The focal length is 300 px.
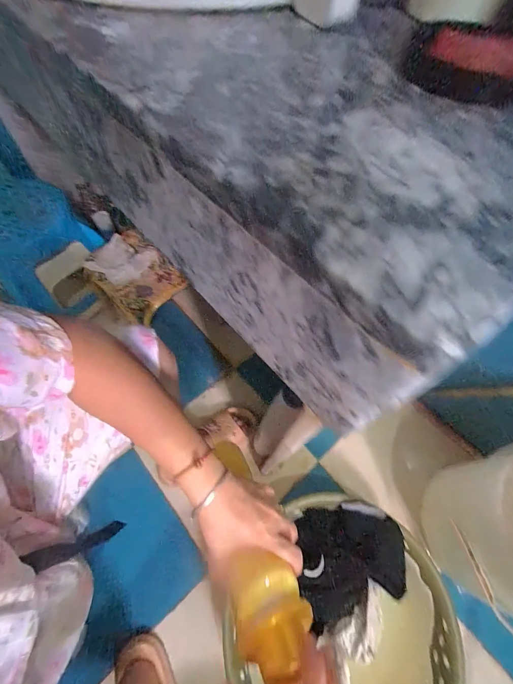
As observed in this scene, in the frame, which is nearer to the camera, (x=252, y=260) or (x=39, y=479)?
(x=252, y=260)

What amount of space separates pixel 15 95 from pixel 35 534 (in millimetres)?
521

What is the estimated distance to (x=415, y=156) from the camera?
15.3cm

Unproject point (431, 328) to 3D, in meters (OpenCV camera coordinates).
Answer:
(0.061, -0.005, 0.103)

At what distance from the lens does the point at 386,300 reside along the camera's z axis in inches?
4.25

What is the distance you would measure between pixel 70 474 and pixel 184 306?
1.959ft

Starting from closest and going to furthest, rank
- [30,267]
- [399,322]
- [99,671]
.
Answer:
[399,322] < [99,671] < [30,267]

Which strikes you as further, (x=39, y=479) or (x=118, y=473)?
(x=118, y=473)

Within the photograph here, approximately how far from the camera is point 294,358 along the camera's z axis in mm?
189

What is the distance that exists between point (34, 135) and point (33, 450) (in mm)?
751

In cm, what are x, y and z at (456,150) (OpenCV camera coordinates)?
(10.6, -10.2, 15.8)

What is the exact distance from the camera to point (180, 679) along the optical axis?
60.3cm

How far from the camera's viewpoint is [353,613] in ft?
1.793

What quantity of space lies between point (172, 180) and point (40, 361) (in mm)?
191

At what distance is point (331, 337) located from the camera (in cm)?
14.2

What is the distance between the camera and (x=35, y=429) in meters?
0.347

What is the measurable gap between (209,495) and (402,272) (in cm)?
27.7

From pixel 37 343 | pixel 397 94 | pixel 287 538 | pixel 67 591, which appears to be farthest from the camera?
pixel 67 591

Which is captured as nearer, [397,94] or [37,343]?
[397,94]

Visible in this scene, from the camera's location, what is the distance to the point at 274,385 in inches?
31.21

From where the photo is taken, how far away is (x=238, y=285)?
0.621 feet

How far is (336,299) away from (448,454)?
724 millimetres

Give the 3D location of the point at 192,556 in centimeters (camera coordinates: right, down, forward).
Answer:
(-13.8, 46.3, 64.0)
